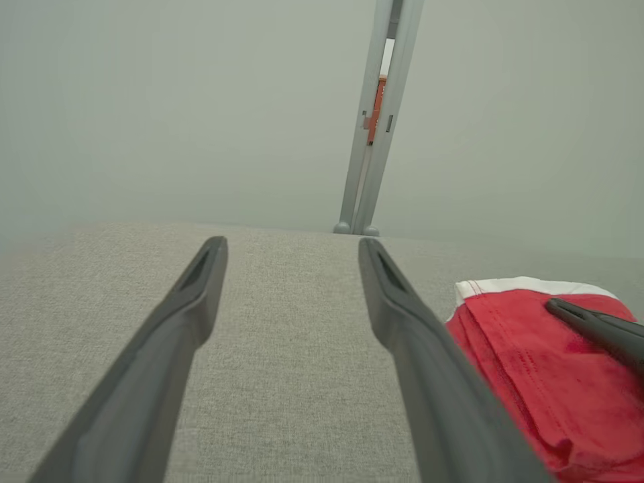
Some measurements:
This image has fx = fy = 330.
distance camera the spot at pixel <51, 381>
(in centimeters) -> 21.7 cm
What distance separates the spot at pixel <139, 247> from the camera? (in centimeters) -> 38.1 cm
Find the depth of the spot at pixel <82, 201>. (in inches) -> 28.4 in
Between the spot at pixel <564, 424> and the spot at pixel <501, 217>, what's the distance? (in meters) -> 0.742 m
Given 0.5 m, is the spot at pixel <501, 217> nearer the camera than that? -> no
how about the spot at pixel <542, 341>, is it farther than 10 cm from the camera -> yes
